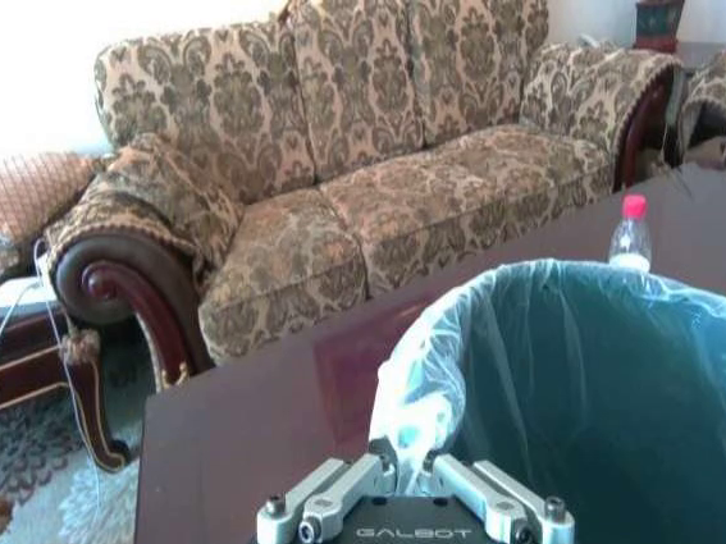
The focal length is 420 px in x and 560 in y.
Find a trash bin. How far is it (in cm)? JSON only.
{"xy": [620, 389], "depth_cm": 28.8}
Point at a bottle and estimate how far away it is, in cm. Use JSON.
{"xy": [631, 250], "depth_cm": 72.1}
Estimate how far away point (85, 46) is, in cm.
168.8
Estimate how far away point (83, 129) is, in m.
1.773
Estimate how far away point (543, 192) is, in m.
1.562
